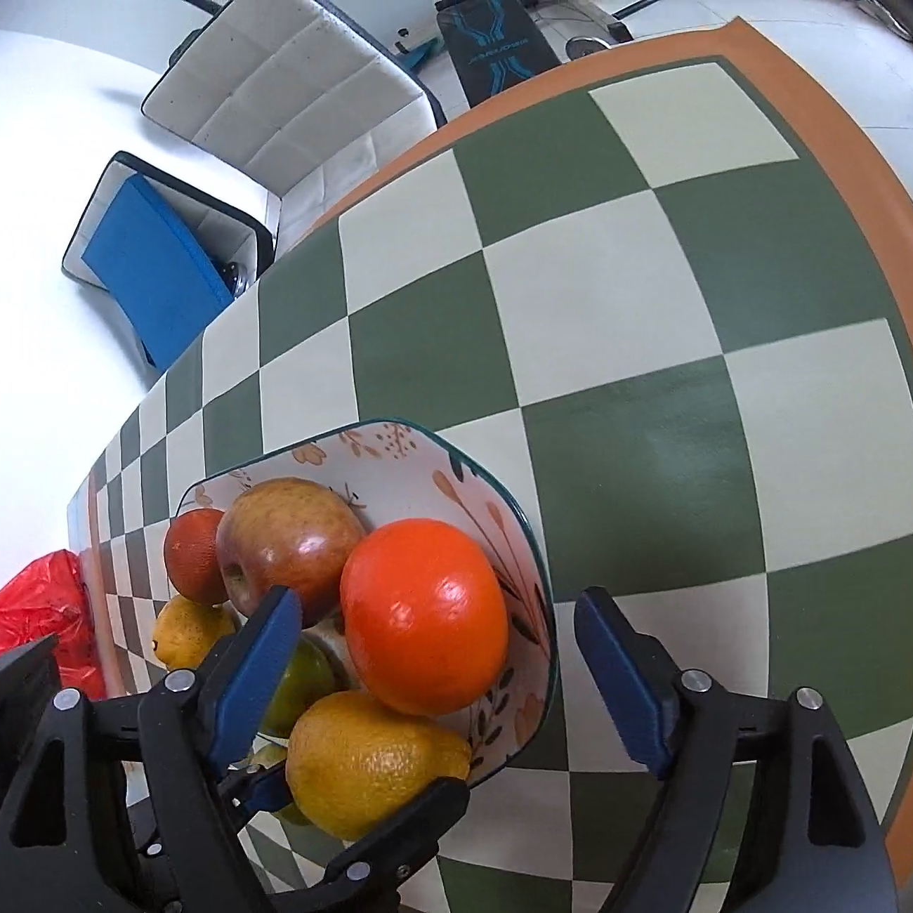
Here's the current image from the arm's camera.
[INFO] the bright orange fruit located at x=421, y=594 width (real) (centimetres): 4.5
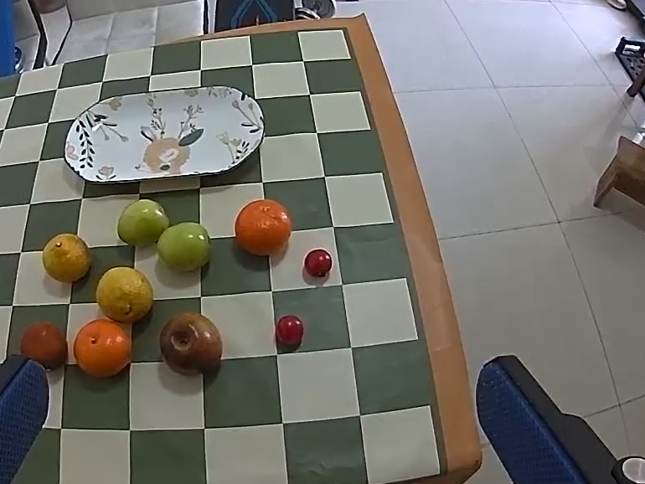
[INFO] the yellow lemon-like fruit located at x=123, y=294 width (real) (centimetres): 6.2
